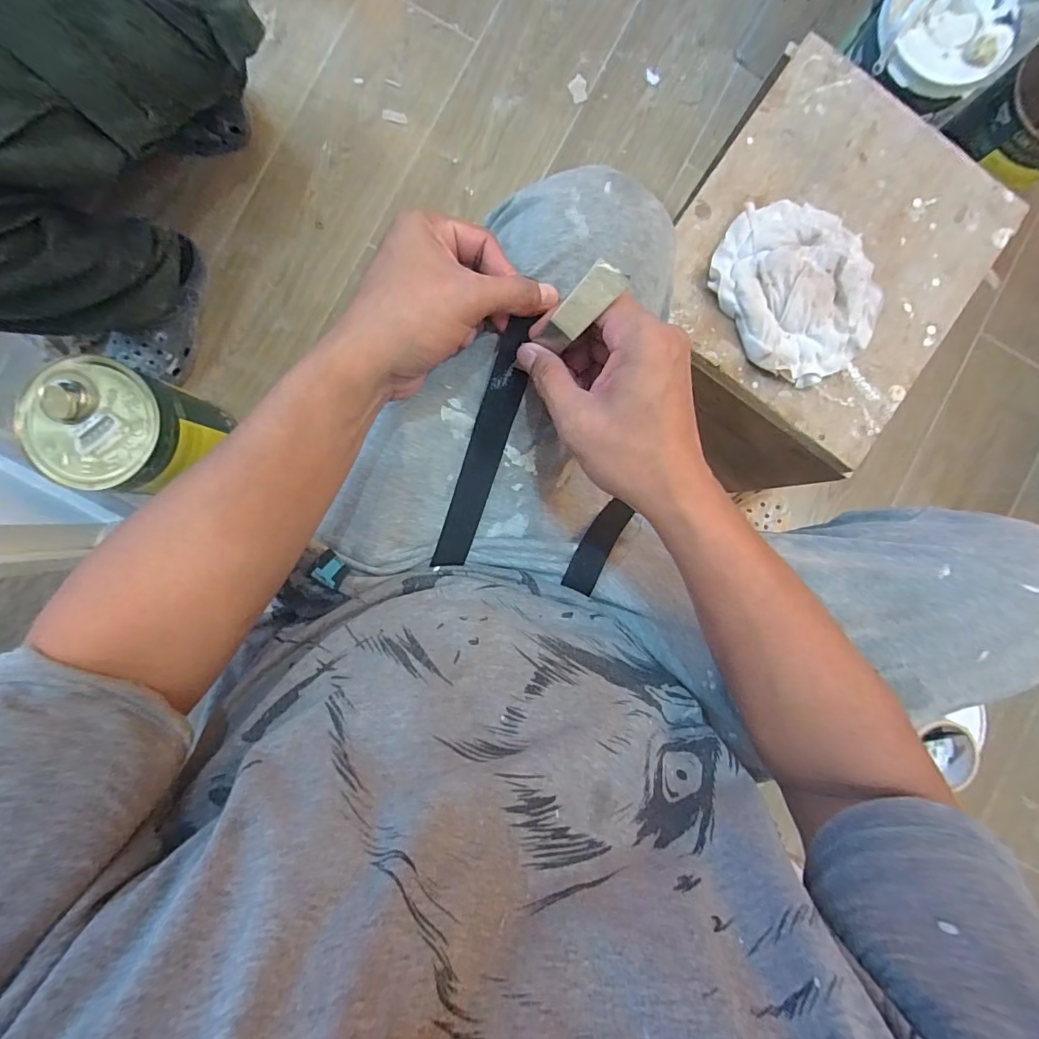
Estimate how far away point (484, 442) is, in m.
0.324
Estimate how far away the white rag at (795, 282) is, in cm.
47.8
